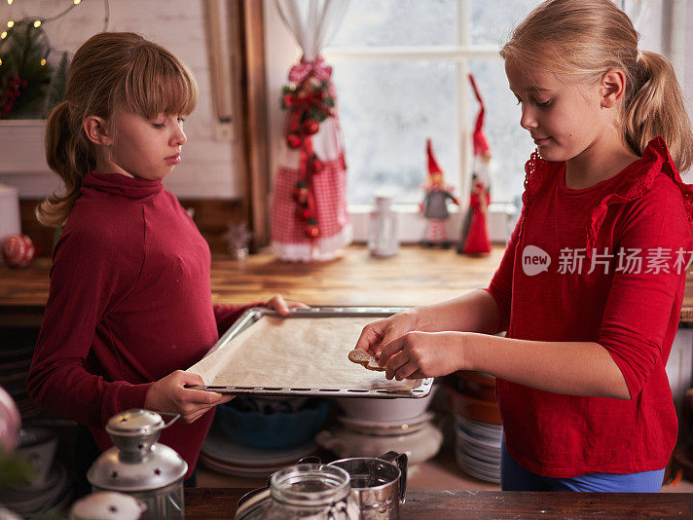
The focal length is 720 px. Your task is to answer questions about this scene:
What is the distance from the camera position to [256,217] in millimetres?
2769

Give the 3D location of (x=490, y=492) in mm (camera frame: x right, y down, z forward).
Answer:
(221, 358, 1113)

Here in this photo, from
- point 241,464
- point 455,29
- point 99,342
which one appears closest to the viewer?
point 99,342

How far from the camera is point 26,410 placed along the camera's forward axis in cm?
236

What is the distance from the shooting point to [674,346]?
90.9 inches

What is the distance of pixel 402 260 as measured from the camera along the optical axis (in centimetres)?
269

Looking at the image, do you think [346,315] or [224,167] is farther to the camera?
[224,167]

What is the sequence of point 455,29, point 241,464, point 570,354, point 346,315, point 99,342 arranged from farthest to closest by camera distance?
point 455,29 → point 241,464 → point 346,315 → point 99,342 → point 570,354

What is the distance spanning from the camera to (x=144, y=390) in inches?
46.3

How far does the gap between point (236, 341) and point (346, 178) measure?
1.59 metres

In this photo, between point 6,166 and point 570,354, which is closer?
point 570,354

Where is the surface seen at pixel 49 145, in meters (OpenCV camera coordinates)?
(-0.59, -0.23, 1.43)

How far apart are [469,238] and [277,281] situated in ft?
2.51

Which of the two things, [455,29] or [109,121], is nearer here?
[109,121]

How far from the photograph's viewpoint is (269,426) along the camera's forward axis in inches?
93.2

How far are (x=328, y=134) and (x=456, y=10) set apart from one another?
72cm

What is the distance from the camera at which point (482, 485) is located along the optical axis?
2.38 m

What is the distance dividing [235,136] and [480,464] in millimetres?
1464

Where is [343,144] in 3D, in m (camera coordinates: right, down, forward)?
(-0.01, -0.43, 2.70)

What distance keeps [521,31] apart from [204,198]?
1.80 meters

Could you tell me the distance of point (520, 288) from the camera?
4.19ft

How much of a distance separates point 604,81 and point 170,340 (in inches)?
35.5

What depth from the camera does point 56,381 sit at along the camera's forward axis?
121 centimetres
